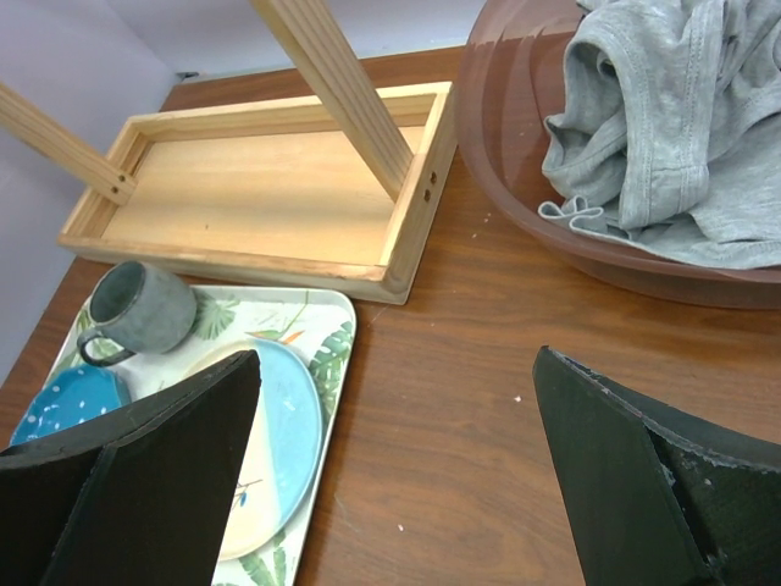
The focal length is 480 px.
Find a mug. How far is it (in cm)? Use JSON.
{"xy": [142, 308], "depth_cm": 49.6}
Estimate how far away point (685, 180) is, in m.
0.277
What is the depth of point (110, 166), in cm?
72.1
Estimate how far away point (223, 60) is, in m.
0.822
